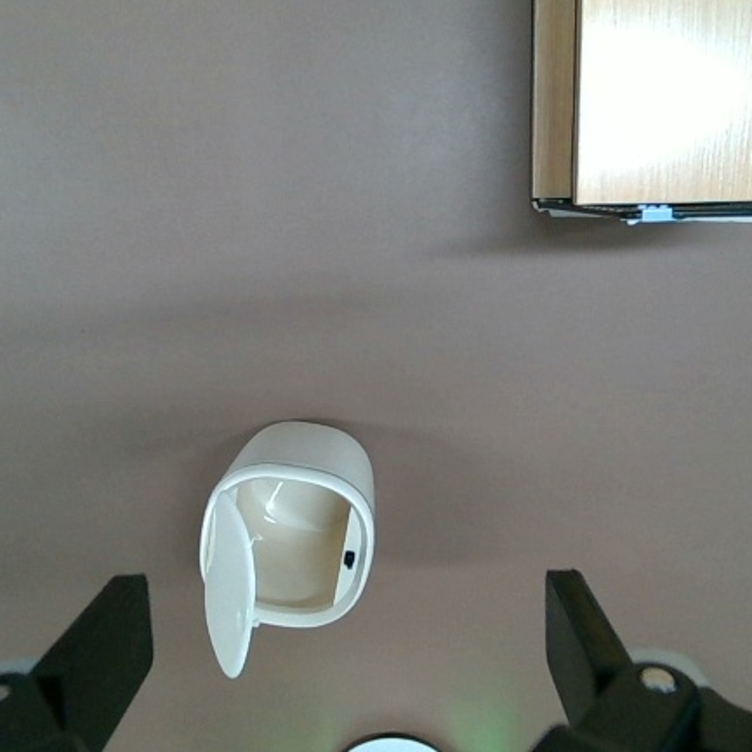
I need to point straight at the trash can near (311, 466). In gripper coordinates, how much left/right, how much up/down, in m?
left: 0.06 meters, then down: 0.09 meters
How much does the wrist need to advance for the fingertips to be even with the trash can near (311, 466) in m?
approximately 0.35 meters
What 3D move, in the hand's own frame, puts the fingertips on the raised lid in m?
left: 0.11 meters, then down: 0.16 meters, then forward: 0.30 meters
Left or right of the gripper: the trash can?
left
